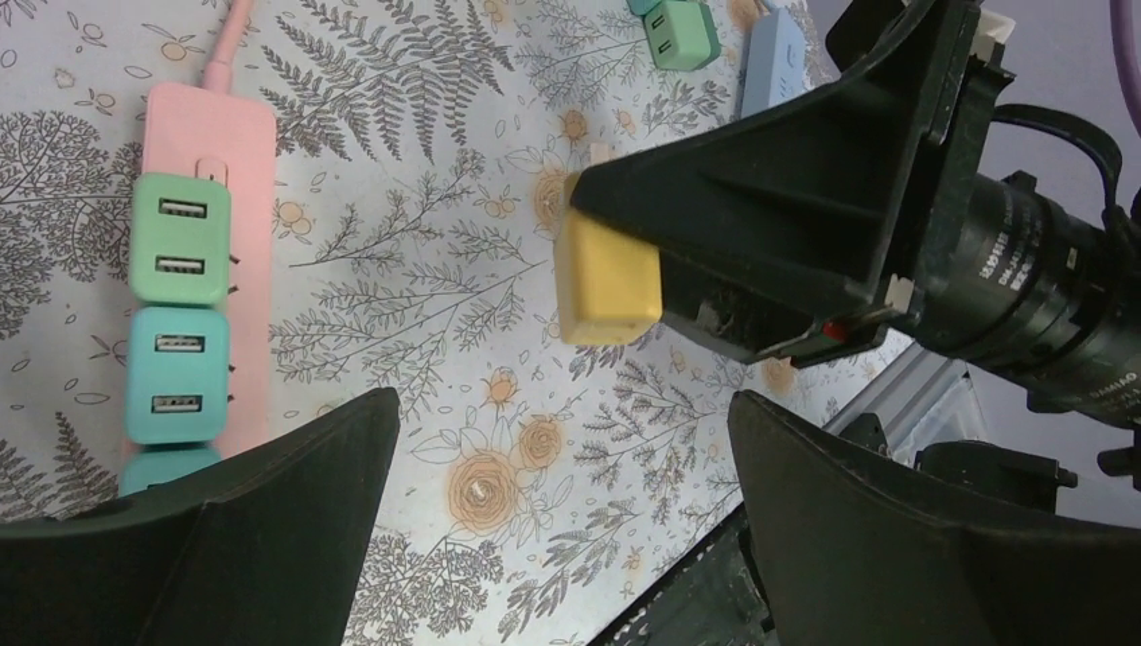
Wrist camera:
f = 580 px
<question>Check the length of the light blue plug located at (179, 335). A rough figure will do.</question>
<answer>about 4 cm</answer>
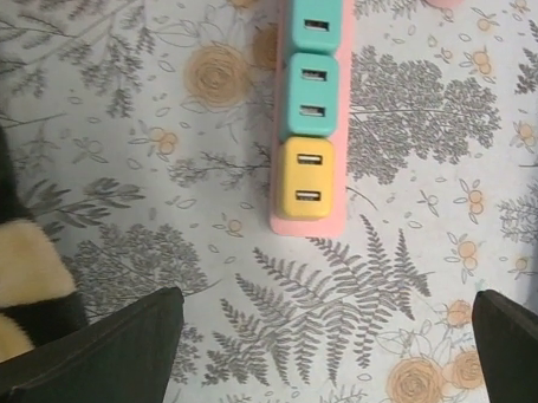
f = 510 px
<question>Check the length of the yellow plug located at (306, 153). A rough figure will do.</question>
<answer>about 4 cm</answer>
